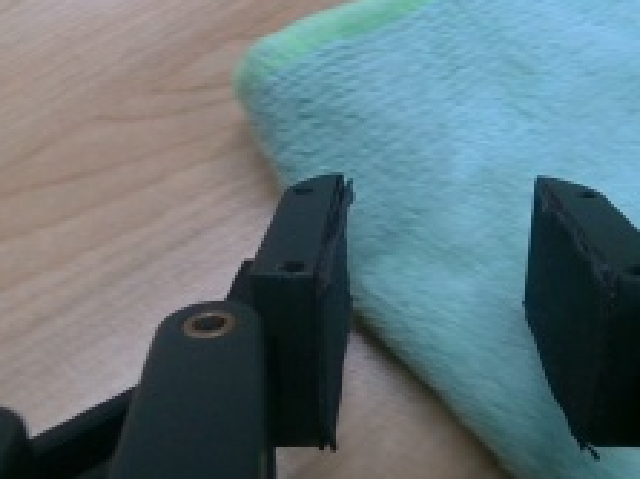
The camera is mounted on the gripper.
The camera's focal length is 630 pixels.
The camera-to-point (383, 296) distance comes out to 10.7 centimetres.
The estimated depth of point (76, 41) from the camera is 14.6 centimetres.
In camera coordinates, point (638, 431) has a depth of 7.5 centimetres.
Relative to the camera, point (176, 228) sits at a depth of 12.9 centimetres.
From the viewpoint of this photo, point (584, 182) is 12.3 centimetres away.
